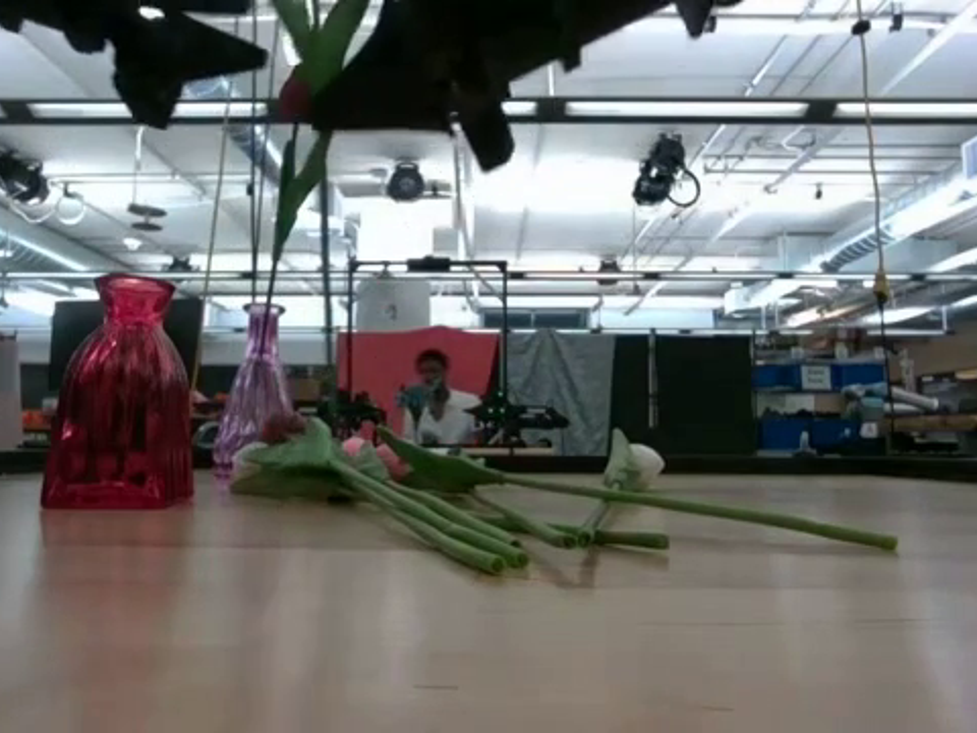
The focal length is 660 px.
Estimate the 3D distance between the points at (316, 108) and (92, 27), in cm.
14.7
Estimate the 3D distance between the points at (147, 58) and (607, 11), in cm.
26.8
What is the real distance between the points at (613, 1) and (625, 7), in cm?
0.9
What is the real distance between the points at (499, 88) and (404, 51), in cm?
5.3
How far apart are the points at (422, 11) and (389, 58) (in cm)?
6.8
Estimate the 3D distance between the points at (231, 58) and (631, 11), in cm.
23.0
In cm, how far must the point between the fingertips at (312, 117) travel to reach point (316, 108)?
0.8
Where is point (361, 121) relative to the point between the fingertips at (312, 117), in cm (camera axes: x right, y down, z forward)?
2.7, 0.3, -0.3
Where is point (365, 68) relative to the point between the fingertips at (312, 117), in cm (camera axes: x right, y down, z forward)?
3.2, -1.8, -1.8
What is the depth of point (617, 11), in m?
0.33
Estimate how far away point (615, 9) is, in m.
0.33
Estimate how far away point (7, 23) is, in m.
0.38
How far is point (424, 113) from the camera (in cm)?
35.7
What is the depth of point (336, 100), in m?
0.35
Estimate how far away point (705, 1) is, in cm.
31.9
